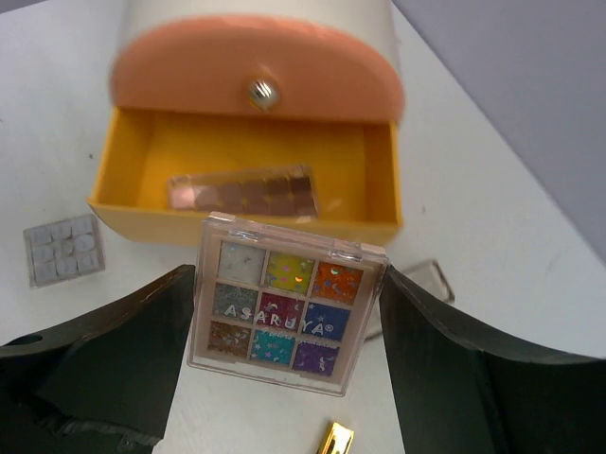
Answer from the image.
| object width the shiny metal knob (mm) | 20 |
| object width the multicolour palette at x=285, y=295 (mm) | 68 |
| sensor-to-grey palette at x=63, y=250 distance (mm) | 398 |
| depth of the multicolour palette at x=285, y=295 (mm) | 145 |
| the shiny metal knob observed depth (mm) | 243 |
